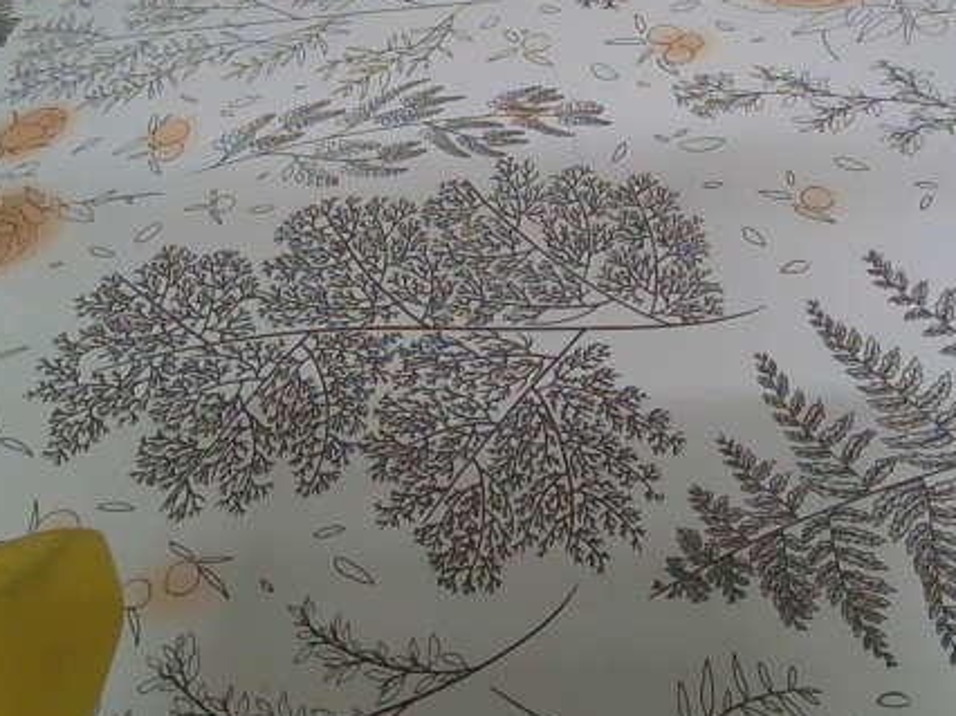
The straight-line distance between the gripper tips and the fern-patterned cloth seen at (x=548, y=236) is 12.0 centimeters.
